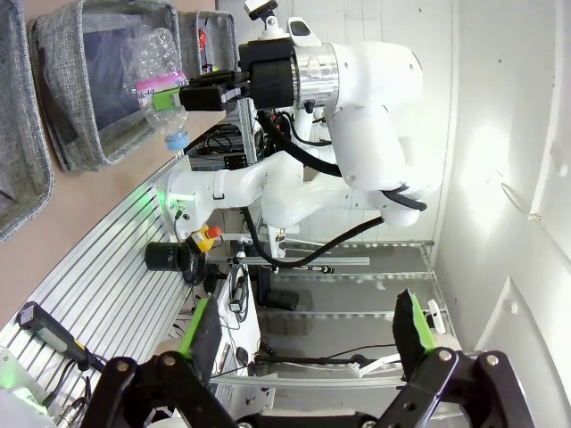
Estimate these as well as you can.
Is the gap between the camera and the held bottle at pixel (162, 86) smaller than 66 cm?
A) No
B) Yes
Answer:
B) Yes
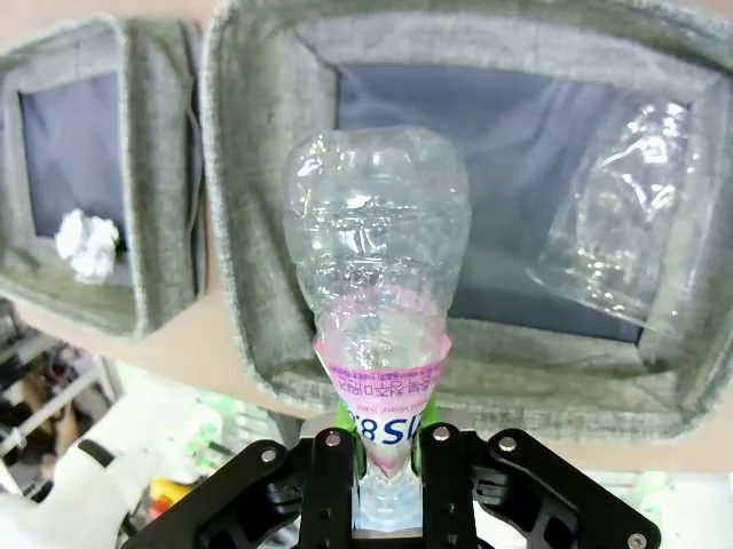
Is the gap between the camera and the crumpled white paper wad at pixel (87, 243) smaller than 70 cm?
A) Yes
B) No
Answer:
A) Yes
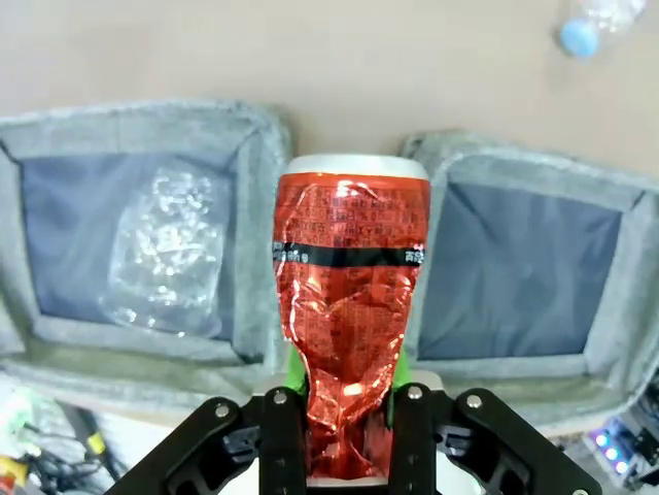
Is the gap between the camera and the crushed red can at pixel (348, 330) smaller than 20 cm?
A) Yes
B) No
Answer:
A) Yes
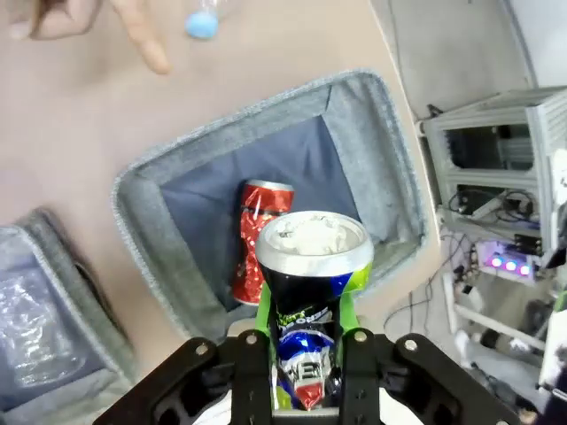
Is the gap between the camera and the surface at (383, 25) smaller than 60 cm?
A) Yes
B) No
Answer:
B) No
